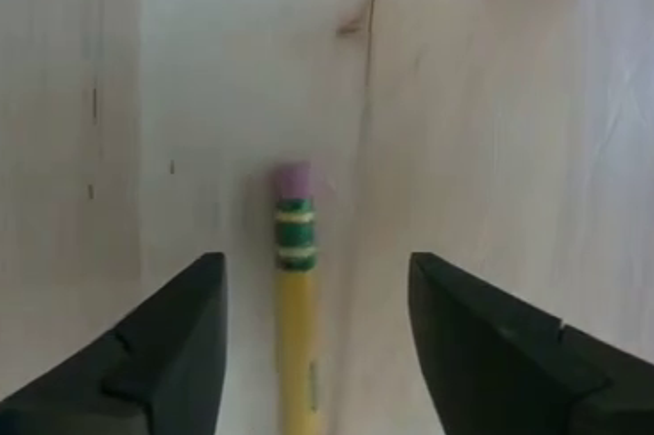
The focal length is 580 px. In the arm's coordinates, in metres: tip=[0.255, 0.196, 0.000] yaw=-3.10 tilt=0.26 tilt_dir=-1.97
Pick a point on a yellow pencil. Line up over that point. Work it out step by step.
Yellow pencil: at (297, 359)
Going straight down, the gripper lands at: (321, 263)
Error right in the picture ≈ -0.005 m
Error up in the picture ≈ -0.021 m
Picture right, in the arm's axes = (cos(yaw), sin(yaw)) = (cos(-3.10), sin(-3.10)) = (-0.999, -0.042)
Picture up, in the arm's axes = (-sin(yaw), cos(yaw)) = (0.042, -0.999)
Move = error right × picture right + error up × picture up = -0.005 × (-0.999, -0.042) + (-0.021) × (0.042, -0.999) = (0.004, 0.021) m
Goal = tip + move = (0.255, 0.196) + (0.004, 0.021) = (0.259, 0.217) m
Length of the move = √(0.004² + 0.021²) = 0.021 m
Lined up before moving (within 0.02 m)? 0.021 ≥ 0.02, so no
